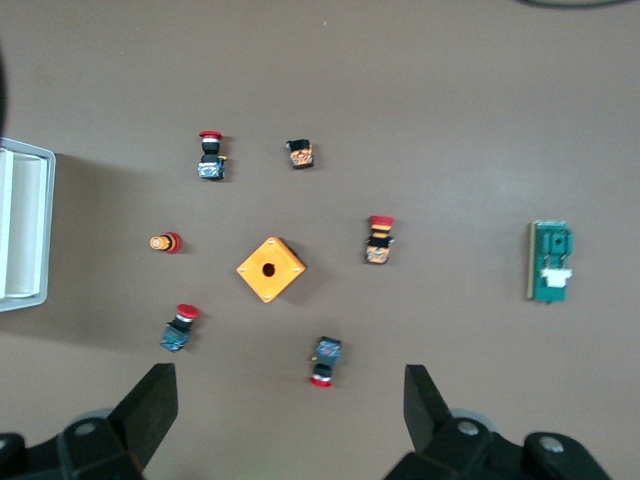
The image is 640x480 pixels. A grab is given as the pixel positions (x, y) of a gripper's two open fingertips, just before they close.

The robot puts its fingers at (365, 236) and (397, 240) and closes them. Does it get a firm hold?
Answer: Yes

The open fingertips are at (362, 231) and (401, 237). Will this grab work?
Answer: Yes

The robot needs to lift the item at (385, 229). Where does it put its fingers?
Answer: [[363, 236], [398, 242]]

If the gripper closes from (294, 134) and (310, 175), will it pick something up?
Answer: Yes

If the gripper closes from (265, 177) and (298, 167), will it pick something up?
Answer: No

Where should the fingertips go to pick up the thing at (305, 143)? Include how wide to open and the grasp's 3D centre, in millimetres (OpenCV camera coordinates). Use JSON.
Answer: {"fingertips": [[288, 159], [318, 151]], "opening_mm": 54, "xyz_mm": [-33, -151, 654]}

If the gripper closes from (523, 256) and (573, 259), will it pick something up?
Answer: Yes

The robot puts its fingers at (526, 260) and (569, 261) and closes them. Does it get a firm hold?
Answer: Yes

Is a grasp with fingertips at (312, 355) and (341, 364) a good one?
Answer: Yes

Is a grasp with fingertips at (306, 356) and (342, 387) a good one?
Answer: Yes

